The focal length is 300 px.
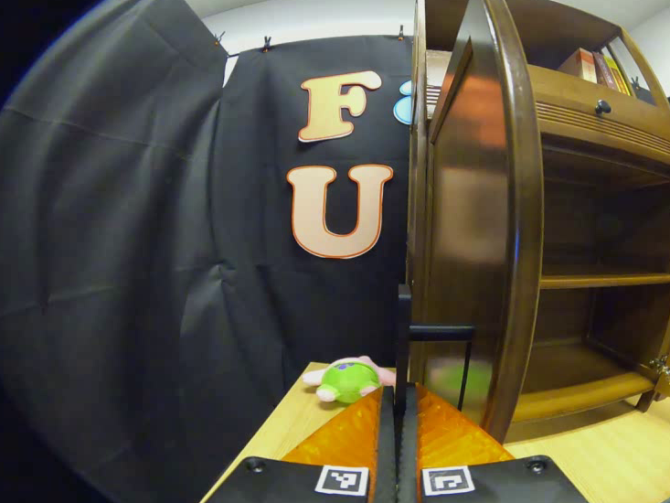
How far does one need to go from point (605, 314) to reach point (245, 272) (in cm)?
110.7

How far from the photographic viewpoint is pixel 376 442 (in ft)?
0.267

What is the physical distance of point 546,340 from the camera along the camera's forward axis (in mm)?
624

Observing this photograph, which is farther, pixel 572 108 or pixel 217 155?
pixel 217 155

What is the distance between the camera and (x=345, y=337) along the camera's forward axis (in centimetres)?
97.5

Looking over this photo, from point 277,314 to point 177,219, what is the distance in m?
0.497

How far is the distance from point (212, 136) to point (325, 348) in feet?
3.028

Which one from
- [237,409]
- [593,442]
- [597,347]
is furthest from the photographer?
[237,409]

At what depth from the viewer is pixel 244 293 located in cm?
93.6

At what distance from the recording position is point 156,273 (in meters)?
0.671

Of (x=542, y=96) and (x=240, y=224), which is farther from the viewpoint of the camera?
(x=240, y=224)

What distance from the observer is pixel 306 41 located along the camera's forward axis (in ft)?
3.120

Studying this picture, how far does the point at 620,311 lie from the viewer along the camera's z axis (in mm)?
456

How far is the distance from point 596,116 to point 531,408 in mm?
598

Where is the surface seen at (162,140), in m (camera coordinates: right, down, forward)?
(-0.518, -0.350, 0.680)

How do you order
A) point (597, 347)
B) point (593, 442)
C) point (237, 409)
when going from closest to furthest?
point (593, 442), point (597, 347), point (237, 409)

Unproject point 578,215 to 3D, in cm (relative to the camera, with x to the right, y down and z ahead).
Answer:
(63.3, -11.5, 57.1)

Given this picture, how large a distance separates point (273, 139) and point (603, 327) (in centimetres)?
124.3

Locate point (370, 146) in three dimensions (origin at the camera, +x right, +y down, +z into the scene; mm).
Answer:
(102, -380, 877)

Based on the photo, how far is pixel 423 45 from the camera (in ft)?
1.147

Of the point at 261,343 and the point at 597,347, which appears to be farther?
the point at 261,343

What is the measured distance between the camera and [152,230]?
0.664m

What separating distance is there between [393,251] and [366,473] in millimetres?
855
